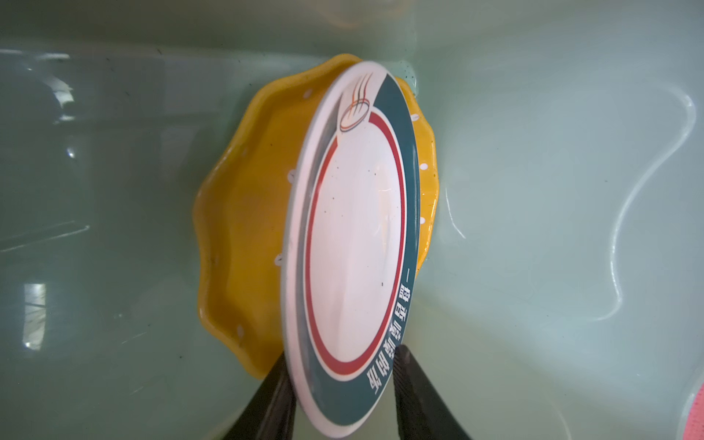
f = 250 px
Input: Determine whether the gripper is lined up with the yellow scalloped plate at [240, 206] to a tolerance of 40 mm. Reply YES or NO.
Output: NO
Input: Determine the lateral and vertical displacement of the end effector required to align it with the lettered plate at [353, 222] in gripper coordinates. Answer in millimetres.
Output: 5 right / 28 up
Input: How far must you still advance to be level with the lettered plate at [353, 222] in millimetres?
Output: 51
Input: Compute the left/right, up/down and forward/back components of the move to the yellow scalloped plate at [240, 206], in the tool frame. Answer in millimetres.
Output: 52 left / 36 up / 53 forward
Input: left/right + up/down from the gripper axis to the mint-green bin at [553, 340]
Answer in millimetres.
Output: 159 right / 75 down
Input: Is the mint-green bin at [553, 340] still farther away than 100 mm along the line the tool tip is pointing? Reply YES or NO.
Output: NO
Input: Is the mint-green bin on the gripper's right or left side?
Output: right
